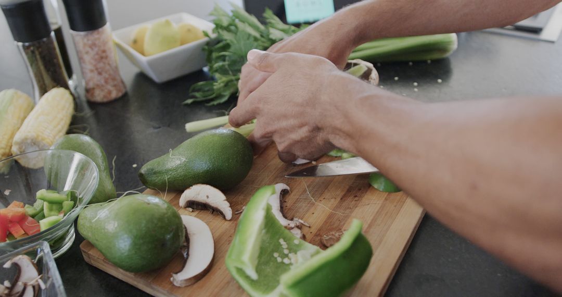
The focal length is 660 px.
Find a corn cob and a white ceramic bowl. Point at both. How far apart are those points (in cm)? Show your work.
Corn cob: at (43, 126), depth ≈ 85.6 cm
White ceramic bowl: at (168, 57), depth ≈ 99.4 cm
Gap in the image plane ≈ 17.4 cm
Depth gap = 99.4 - 85.6 = 13.8 cm
Total distance = sqrt(gap in the image plane^2 + depth gap^2) = sqrt(17.4^2 + 13.8^2) = 22.2 cm
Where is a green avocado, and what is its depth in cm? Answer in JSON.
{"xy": [202, 162], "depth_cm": 75.2}
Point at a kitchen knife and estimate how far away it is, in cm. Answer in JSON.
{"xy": [336, 168], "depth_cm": 77.1}
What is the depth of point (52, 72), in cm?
94.5
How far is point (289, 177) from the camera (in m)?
0.790
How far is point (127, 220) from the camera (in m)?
0.654
